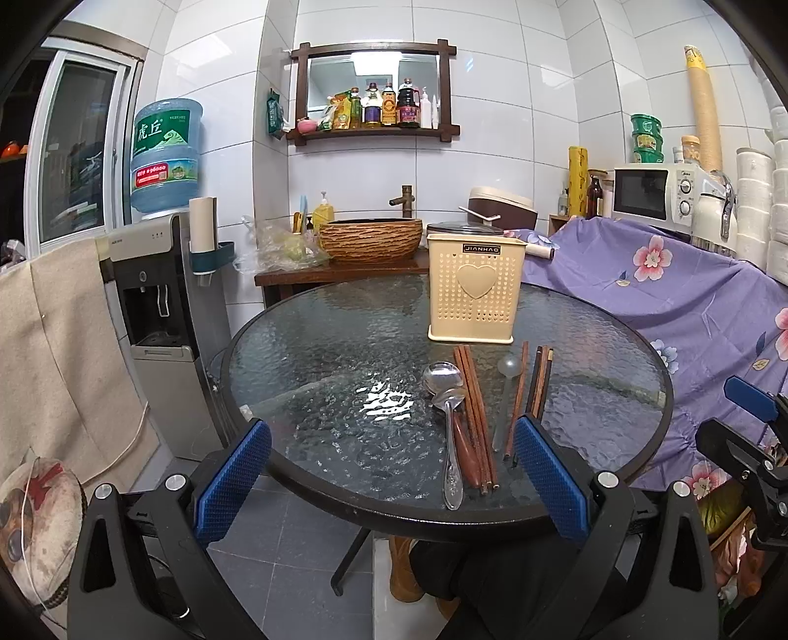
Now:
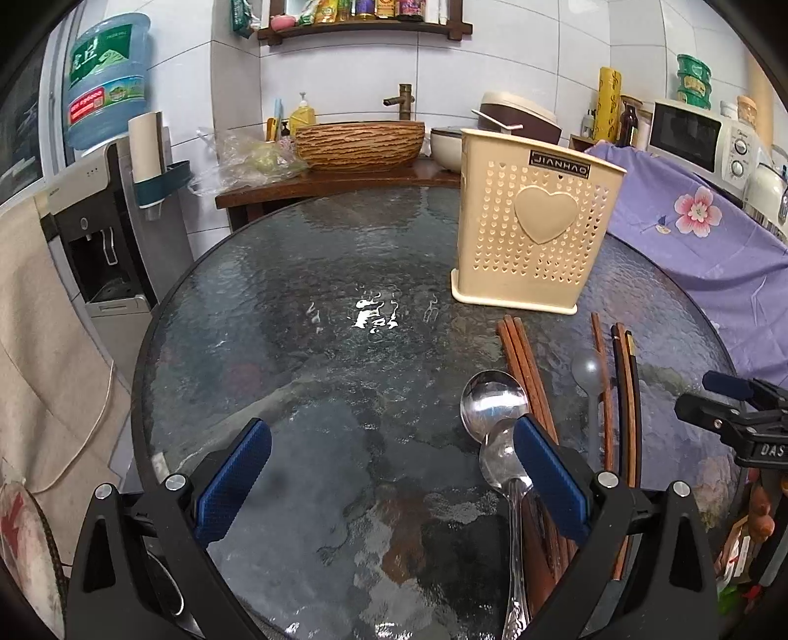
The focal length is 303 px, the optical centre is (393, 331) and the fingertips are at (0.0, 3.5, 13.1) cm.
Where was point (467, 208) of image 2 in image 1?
[432, 283]
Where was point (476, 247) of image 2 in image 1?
[438, 305]
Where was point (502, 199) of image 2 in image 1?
[449, 274]
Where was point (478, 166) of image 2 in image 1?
[434, 257]
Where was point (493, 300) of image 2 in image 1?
[452, 337]
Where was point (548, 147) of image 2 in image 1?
[474, 240]
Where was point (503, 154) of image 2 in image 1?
[447, 248]
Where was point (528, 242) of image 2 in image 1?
[469, 299]
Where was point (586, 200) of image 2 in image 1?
[501, 267]
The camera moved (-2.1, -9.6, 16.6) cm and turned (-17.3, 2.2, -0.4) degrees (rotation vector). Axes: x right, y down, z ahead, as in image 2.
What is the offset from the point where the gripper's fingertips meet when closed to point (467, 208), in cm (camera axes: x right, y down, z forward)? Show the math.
In image 1: (432, 283)
Lens distortion: too large to triangulate
Estimated depth ≈ 22.5 cm
Right of the camera ≈ 6.0 cm
Down from the camera ≈ -9.9 cm
Offset = (right, down, depth) - fingertips = (6.0, -9.9, 22.5) - (0.0, 3.5, 13.1) = (6.0, -13.4, 9.4) cm
Between the fingers? no
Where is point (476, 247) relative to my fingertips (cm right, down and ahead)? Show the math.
In image 1: (438, 305)
Lens distortion: too large to triangulate
Estimated depth ≈ 24.5 cm
Right of the camera ≈ 7.0 cm
Down from the camera ≈ -7.1 cm
Offset = (right, down, depth) - fingertips = (7.0, -7.1, 24.5) - (0.0, 3.5, 13.1) = (7.0, -10.6, 11.4) cm
Between the fingers? no
